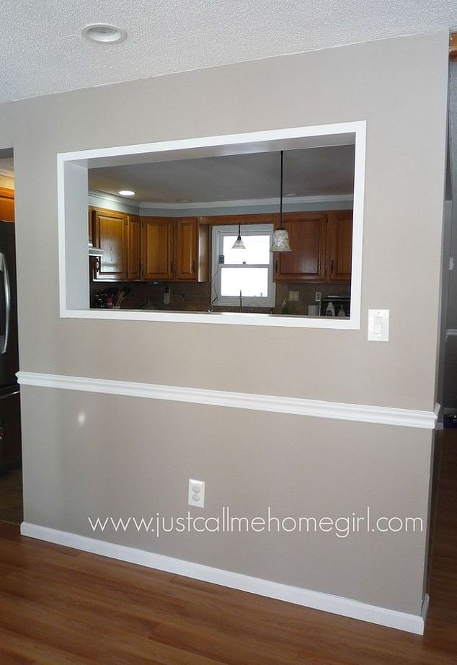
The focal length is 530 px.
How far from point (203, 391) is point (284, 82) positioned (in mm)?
1392

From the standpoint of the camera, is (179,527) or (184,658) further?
(179,527)

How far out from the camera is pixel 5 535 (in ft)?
9.64

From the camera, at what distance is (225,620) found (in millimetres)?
2213

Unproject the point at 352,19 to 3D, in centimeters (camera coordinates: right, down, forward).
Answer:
(44, -111, 188)

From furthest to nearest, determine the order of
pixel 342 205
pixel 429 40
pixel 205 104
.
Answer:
pixel 342 205, pixel 205 104, pixel 429 40

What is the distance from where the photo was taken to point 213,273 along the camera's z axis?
6254 millimetres

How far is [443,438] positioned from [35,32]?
4616 mm

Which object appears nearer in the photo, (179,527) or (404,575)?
(404,575)

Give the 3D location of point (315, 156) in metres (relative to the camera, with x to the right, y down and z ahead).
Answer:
(0.62, -1.26, 3.78)

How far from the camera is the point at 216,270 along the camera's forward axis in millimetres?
6234

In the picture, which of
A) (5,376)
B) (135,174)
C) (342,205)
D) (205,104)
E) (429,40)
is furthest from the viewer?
(342,205)

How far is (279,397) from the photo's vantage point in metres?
2.33

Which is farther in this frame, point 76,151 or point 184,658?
point 76,151

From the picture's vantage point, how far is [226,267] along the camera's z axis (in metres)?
6.20

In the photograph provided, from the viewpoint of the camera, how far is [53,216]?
9.02 feet

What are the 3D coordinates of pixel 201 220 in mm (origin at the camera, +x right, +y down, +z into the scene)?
(-309, -1280, 6031)

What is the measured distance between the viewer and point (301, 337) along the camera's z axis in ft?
7.47

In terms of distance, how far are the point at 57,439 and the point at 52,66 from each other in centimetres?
183

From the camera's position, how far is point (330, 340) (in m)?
2.23

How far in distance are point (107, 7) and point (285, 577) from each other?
7.81ft

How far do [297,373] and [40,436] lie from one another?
151cm

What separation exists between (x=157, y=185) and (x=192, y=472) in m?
3.16
